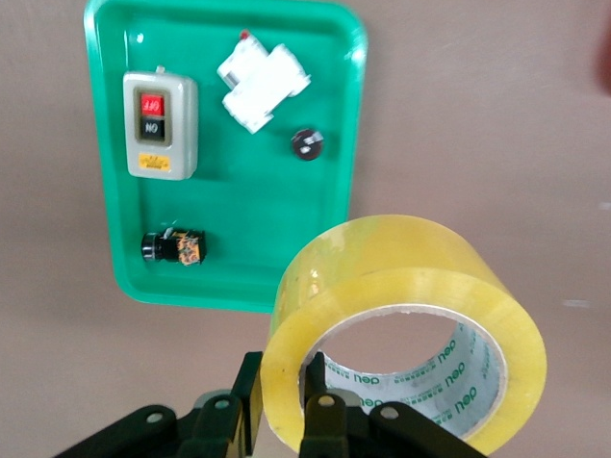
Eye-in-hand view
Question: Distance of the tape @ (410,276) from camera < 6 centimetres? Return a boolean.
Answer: false

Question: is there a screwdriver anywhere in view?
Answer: No, there's no screwdriver in view.

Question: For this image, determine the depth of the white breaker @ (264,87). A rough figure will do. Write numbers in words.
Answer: thirty-five centimetres

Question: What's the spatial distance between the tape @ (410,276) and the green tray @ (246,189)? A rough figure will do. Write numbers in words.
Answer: thirty-three centimetres

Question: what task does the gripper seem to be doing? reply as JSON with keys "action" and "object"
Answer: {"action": "gripping", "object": "roll of yellow tape"}

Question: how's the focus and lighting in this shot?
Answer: Evenly lit, slightly soft focus

